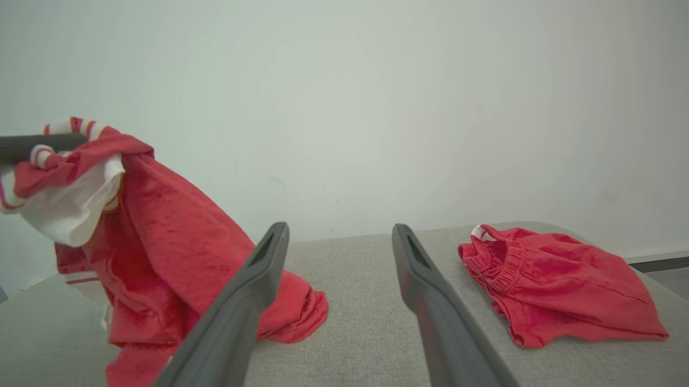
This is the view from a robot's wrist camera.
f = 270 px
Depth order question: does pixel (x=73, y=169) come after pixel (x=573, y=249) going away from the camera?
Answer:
no
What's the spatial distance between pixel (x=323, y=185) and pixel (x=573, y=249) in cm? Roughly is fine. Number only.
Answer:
55
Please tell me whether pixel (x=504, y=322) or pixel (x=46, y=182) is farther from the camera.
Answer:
pixel (x=504, y=322)
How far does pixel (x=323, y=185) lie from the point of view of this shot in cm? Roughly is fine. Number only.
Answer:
73
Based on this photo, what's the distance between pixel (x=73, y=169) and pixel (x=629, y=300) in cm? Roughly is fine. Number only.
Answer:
46
